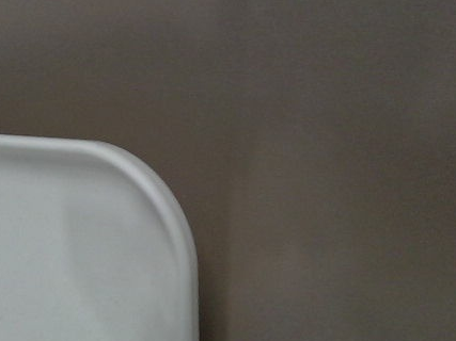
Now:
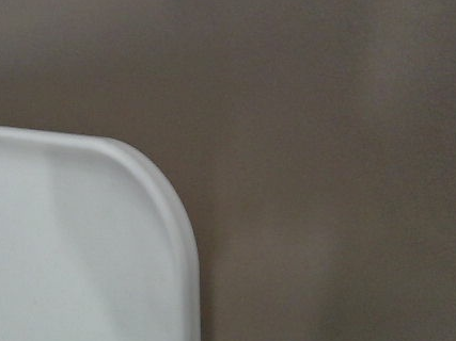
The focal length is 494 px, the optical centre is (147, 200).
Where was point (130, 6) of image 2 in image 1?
out of view
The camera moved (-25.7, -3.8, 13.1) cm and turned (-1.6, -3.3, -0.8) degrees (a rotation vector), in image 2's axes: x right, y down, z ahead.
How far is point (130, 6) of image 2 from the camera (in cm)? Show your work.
Match in image 1: out of view, so can't triangulate
Depth by eye ≈ 23.5 cm
